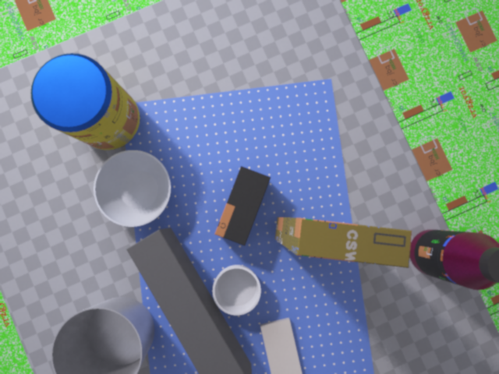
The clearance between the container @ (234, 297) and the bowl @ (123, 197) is 9 centimeters.
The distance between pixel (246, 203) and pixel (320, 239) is 17 centimeters.
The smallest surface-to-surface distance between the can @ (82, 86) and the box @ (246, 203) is 13 centimeters.
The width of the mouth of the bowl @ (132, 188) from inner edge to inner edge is 8 centimeters.
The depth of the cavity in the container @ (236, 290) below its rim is 3 centimeters.
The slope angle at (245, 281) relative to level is 0°.
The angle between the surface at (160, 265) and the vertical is 90°.
